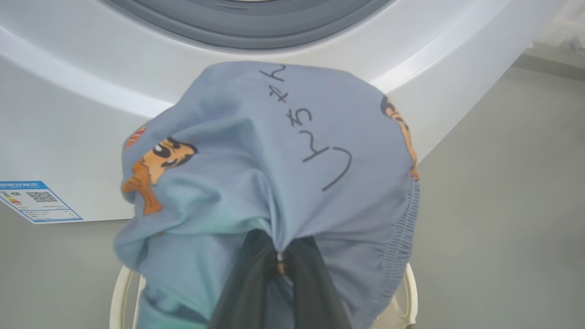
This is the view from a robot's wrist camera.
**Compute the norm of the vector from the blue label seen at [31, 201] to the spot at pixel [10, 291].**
Around 132 millimeters

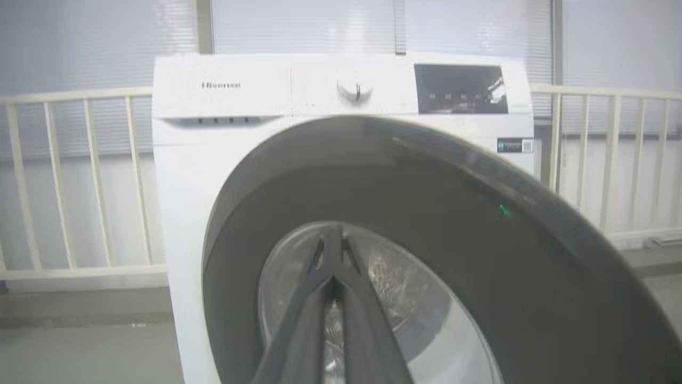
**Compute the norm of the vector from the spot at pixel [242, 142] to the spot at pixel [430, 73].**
Around 283 millimeters

